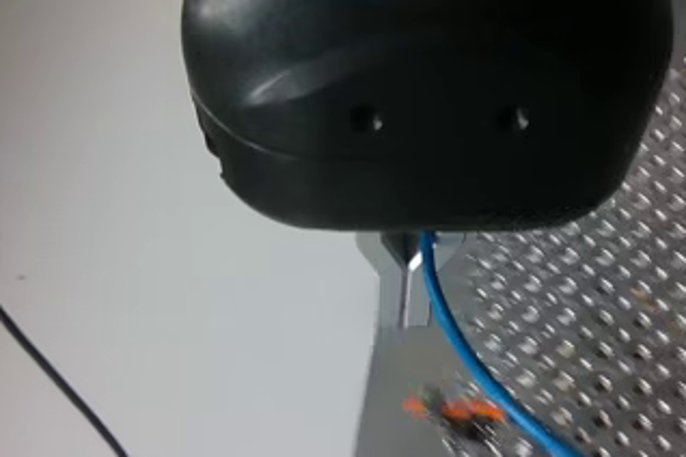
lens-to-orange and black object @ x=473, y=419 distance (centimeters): 37
